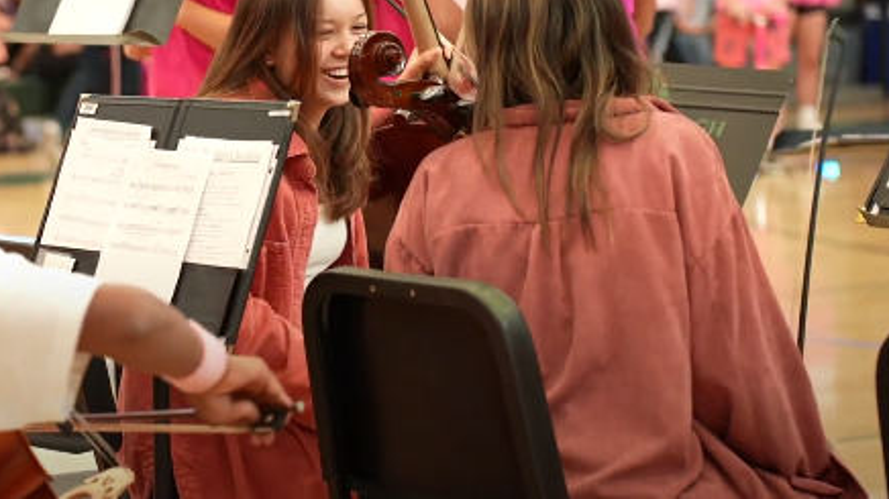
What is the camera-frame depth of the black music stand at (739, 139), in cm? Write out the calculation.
Opposite edges: (739, 68), (739, 203)
Physical size parallel to the image plane ≈ 24.8 cm
Apparent size = 203 - 68 = 135 px
Focal length ≈ 2090 px
Distance = focal length · physical size / apparent size = 2090 · 24.8 / 135 = 383.9 cm
